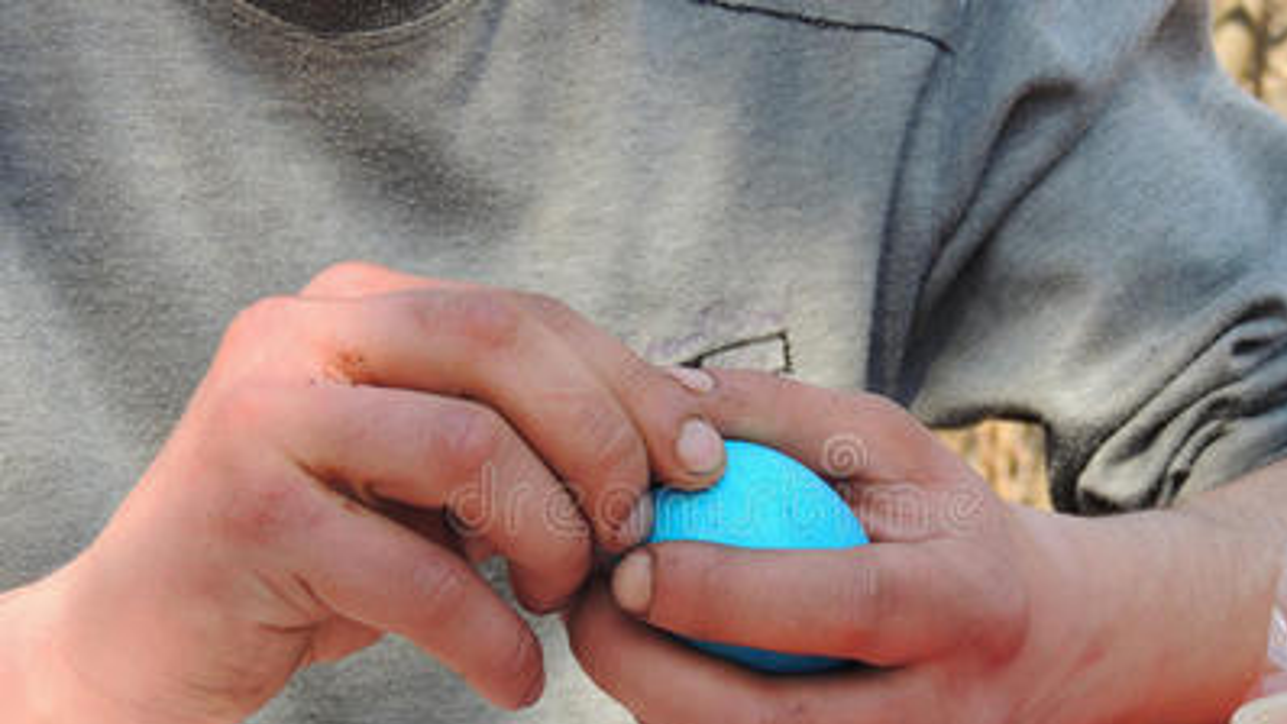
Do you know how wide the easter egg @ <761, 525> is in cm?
about 4.5 cm

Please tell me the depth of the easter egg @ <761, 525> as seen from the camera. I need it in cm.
about 44.6 cm

